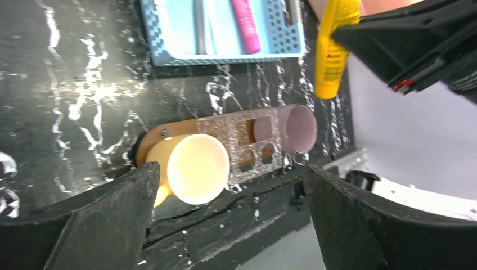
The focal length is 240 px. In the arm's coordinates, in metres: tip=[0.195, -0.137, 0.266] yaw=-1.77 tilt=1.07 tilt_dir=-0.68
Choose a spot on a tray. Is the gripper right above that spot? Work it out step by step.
Tray: pixel (164, 43)
Where the gripper would land: (116, 152)
Offset right in the image ~ 0.033 m
Offset up in the image ~ 0.136 m
Image right, in the arm's axes = (cos(yaw), sin(yaw)) = (cos(-1.77), sin(-1.77)) = (-0.198, -0.980)
Image up, in the arm's axes = (-sin(yaw), cos(yaw)) = (0.980, -0.198)
Move = offset right * image right + offset up * image up = 0.033 * (-0.198, -0.980) + 0.136 * (0.980, -0.198) = (0.127, -0.059) m
Goal = tip + move = (0.195, -0.137) + (0.127, -0.059) = (0.322, -0.196) m
Length of the move = sqrt(0.127**2 + (-0.059)**2) = 0.140 m
Lined up (within 0.02 m)? 0.140 >= 0.02, so no
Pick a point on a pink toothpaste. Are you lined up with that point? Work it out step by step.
Pink toothpaste: pixel (244, 15)
Where the gripper would land: (116, 152)
Offset right in the image ~ 0.216 m
Offset up in the image ~ 0.255 m
Image right, in the arm's axes = (cos(yaw), sin(yaw)) = (cos(-1.77), sin(-1.77)) = (-0.198, -0.980)
Image up, in the arm's axes = (-sin(yaw), cos(yaw)) = (0.980, -0.198)
Move = offset right * image right + offset up * image up = 0.216 * (-0.198, -0.980) + 0.255 * (0.980, -0.198) = (0.207, -0.262) m
Goal = tip + move = (0.195, -0.137) + (0.207, -0.262) = (0.402, -0.399) m
Length of the move = sqrt(0.207**2 + (-0.262)**2) = 0.334 m
Lined up (within 0.02 m)? 0.334 >= 0.02, so no
